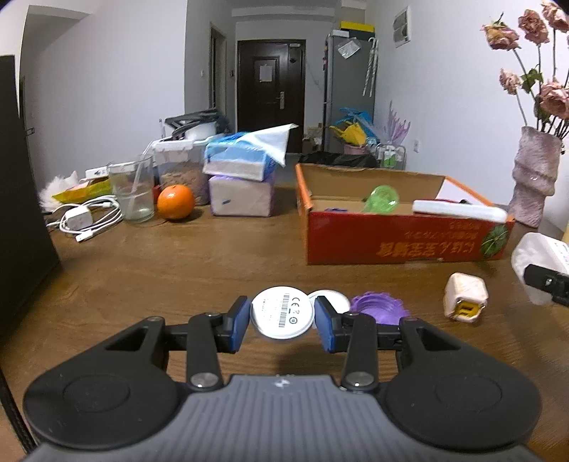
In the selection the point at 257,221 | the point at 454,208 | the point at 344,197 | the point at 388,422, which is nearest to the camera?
the point at 388,422

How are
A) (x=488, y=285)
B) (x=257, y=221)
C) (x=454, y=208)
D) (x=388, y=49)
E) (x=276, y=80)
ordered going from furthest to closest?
(x=276, y=80), (x=388, y=49), (x=257, y=221), (x=454, y=208), (x=488, y=285)

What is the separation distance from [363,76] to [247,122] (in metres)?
2.411

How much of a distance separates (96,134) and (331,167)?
305.8 centimetres

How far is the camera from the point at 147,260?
31.2cm

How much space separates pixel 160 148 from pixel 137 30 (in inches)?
107.78

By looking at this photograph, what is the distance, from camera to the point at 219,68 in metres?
3.279

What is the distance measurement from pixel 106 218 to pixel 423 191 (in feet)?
2.079

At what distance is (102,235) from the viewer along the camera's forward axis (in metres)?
0.367

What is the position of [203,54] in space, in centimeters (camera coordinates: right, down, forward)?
(-93.0, -213.9, 247.6)

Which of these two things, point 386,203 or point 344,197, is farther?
point 344,197

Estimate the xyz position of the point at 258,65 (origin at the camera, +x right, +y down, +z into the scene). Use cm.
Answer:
(-42.5, -290.4, 382.5)

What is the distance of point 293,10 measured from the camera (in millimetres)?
3136

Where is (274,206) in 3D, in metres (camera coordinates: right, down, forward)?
(-0.016, -0.055, 0.473)

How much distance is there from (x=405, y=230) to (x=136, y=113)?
2.866 m

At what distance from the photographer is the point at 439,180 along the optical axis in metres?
0.481

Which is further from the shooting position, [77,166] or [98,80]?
[77,166]

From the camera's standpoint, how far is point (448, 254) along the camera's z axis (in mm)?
307

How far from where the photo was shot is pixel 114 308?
0.231 m

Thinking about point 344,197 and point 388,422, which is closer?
point 388,422

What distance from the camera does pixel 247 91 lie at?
13.303 ft

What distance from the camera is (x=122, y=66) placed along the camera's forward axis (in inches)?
77.97

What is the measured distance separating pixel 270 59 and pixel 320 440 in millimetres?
4808
